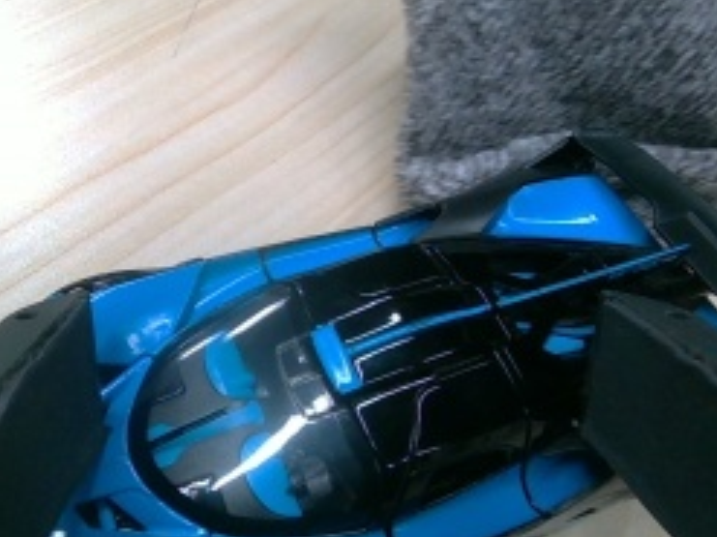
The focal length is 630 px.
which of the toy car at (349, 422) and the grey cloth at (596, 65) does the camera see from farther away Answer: the grey cloth
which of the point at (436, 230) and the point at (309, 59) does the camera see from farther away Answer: the point at (309, 59)
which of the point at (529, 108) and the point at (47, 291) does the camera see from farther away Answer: the point at (529, 108)
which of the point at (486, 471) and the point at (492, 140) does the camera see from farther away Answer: the point at (492, 140)
